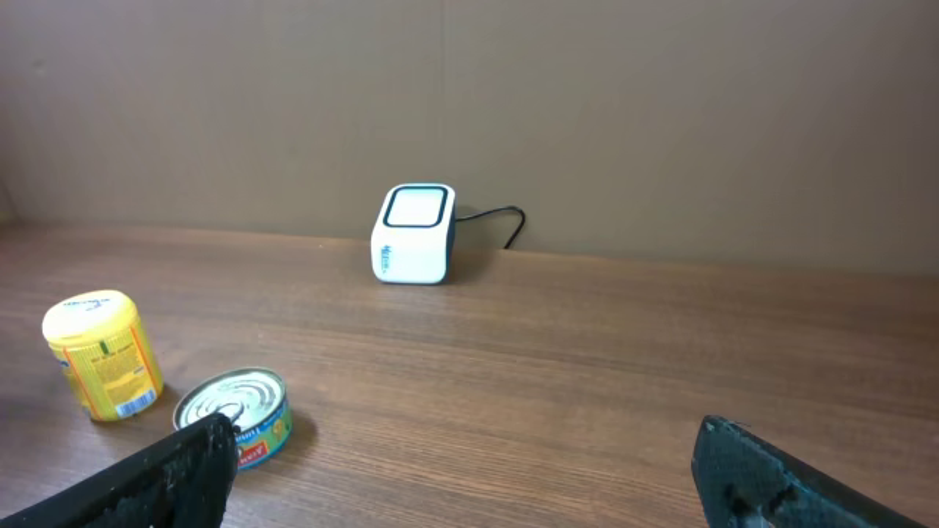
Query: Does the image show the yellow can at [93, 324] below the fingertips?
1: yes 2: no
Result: 2
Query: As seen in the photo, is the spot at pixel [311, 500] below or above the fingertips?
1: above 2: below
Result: 2
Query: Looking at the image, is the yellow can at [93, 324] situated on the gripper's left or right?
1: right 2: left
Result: 2
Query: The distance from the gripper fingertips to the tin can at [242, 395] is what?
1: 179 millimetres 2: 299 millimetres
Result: 2
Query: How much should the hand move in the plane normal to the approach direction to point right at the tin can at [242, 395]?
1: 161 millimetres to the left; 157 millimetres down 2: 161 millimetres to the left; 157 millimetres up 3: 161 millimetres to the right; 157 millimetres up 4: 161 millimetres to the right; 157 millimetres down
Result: 1
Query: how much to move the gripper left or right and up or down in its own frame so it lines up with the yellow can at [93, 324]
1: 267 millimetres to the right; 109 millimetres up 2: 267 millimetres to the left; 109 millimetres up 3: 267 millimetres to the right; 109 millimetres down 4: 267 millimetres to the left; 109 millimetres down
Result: 4
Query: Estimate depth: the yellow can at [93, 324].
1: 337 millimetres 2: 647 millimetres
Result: 1
